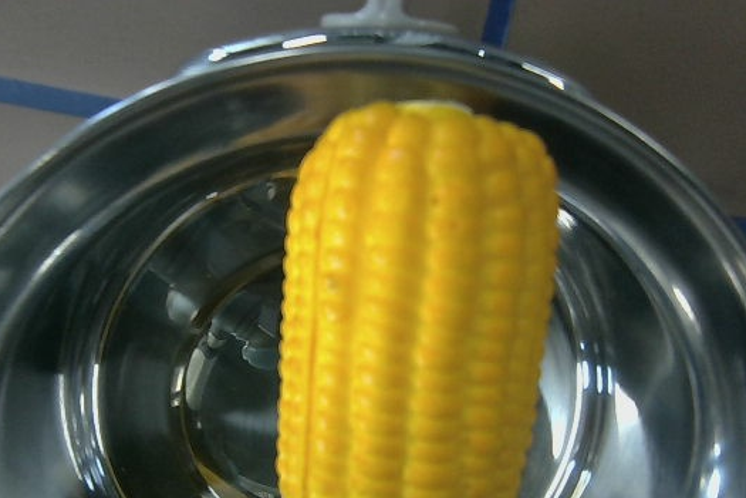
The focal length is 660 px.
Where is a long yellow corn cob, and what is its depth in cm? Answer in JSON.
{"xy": [422, 239], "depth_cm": 10.2}
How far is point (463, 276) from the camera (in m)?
0.10
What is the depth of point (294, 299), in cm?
11.7
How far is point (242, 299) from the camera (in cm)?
26.3
